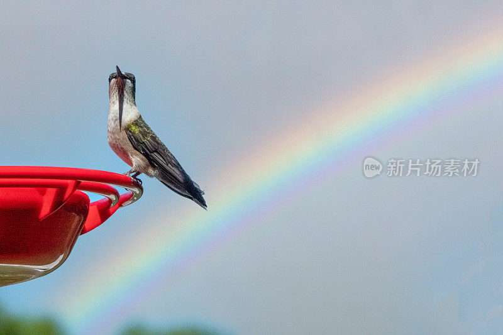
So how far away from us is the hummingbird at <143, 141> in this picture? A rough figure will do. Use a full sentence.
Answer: The hummingbird at <143, 141> lies at roughly 40cm from the camera.
